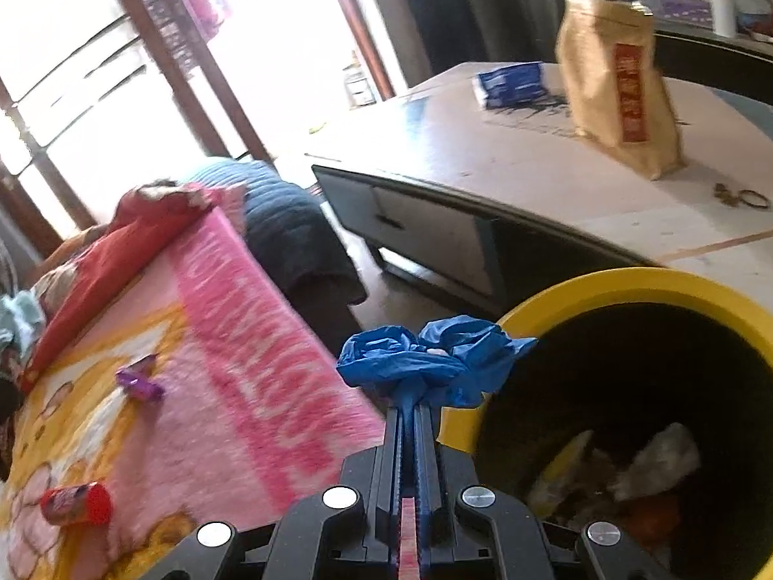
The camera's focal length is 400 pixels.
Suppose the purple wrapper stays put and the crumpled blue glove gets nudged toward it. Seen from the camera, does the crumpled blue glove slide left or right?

Left.

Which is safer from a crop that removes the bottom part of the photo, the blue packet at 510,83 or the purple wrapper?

The blue packet.

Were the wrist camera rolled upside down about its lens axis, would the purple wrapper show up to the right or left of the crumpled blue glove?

Right.

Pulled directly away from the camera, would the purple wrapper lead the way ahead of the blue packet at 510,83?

No.

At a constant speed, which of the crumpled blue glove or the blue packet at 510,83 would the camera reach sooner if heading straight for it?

The crumpled blue glove.

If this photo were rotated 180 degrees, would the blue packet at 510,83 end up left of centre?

Yes.

